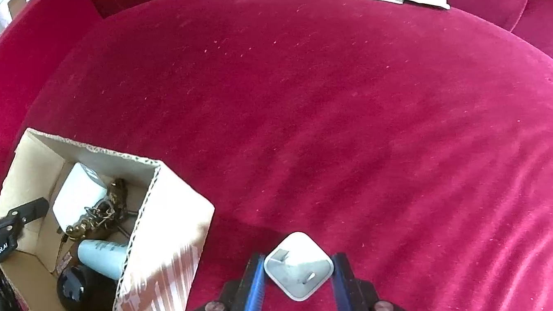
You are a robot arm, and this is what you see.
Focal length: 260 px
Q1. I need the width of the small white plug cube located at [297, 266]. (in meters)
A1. Around 0.028 meters.

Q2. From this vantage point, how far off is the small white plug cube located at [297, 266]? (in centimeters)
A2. Around 11.7 centimeters.

